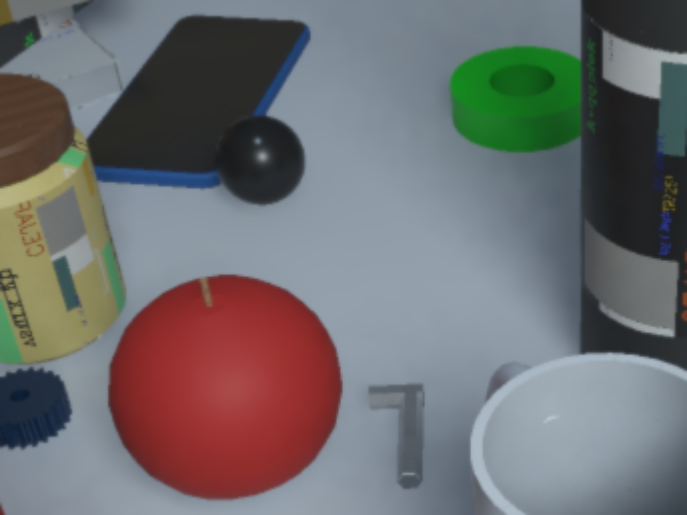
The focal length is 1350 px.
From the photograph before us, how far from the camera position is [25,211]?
50.7 cm

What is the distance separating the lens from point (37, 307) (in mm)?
530

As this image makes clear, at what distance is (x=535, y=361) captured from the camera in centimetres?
51.9

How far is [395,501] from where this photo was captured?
468 mm

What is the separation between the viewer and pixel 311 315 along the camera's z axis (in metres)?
0.464

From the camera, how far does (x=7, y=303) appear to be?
526mm

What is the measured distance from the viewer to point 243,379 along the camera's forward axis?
1.429ft
